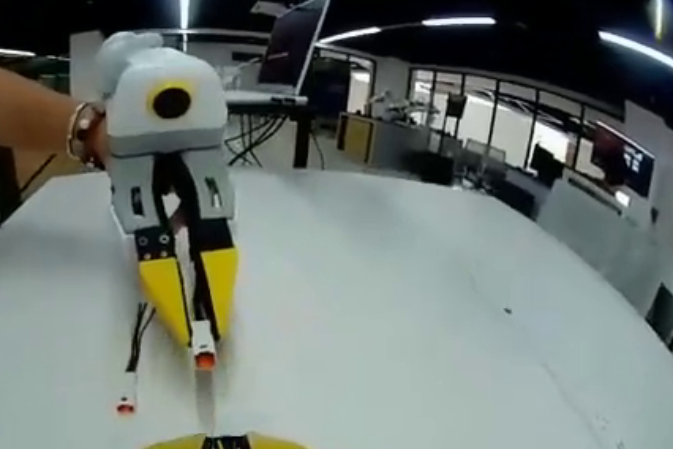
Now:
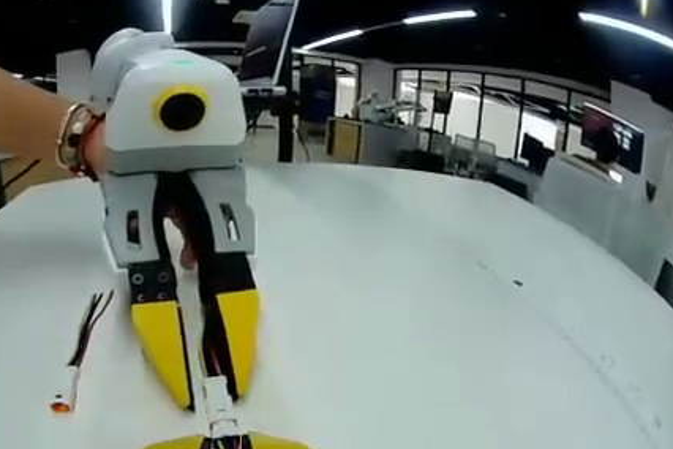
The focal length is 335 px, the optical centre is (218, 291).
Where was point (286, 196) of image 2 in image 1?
[296, 199]
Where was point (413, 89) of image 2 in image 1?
[427, 90]
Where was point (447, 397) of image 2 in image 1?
[427, 398]
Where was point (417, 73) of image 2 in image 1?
[432, 74]
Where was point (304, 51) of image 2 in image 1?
[320, 44]
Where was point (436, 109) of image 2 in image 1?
[449, 112]
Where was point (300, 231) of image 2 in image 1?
[313, 242]
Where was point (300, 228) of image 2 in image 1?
[314, 239]
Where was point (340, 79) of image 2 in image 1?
[354, 74]
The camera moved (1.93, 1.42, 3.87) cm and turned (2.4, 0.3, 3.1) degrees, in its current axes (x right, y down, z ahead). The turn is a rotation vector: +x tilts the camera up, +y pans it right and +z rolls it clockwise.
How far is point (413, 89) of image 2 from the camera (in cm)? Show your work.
In image 1: (427, 90)
Lens distortion: too large to triangulate
Depth by eye ≈ 481.2 cm
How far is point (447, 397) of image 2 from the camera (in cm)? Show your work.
In image 1: (427, 398)
Lens distortion: too large to triangulate
Depth by eye ≈ 13.4 cm
